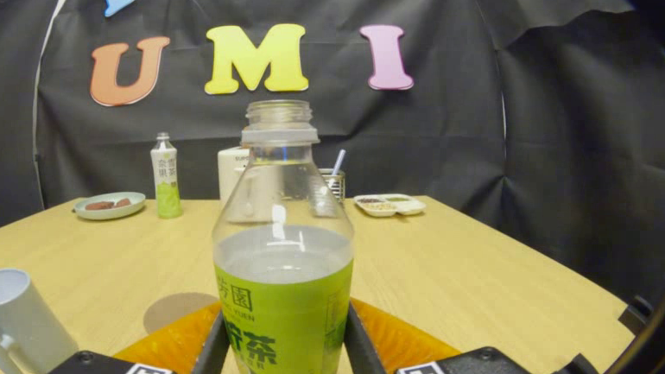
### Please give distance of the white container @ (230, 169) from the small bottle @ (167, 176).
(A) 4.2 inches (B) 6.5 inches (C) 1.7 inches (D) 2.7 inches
B

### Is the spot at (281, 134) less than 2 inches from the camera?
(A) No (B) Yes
A

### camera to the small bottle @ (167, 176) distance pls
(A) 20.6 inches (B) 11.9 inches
A

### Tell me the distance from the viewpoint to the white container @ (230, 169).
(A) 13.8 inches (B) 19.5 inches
B

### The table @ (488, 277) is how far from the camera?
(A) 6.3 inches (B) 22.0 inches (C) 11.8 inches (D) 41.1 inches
C

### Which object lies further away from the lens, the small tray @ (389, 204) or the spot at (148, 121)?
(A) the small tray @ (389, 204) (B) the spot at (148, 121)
B

